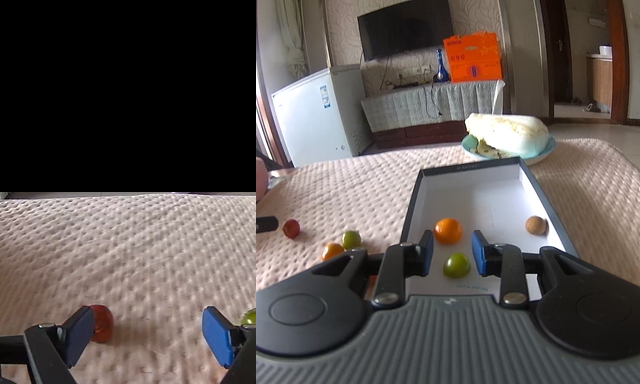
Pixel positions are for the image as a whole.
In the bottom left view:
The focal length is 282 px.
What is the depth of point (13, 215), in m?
0.46
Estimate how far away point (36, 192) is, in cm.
171.5
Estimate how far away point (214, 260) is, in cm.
35.5
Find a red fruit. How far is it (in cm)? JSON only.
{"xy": [104, 323], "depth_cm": 23.7}
